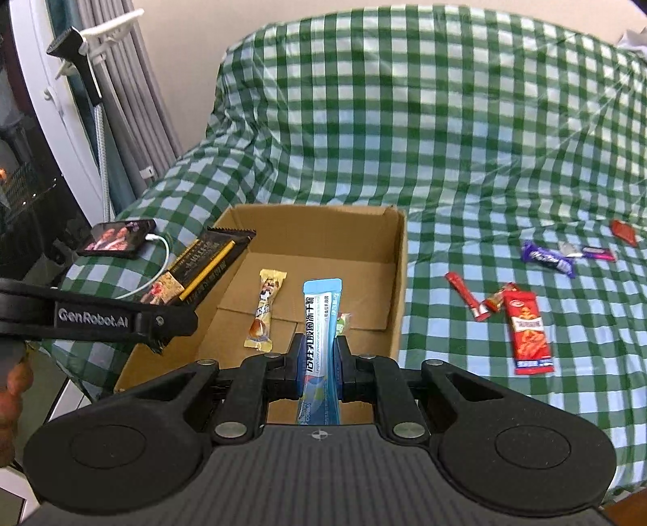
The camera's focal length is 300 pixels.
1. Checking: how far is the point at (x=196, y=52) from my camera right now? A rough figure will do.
71 centimetres.
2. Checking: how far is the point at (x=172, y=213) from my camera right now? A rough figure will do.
46 centimetres.
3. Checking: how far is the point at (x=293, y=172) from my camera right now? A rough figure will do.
67 centimetres.
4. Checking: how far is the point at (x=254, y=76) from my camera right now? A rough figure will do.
59 centimetres.
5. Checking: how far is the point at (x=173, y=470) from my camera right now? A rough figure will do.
4 centimetres.
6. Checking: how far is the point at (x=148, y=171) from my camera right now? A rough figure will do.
76 centimetres.
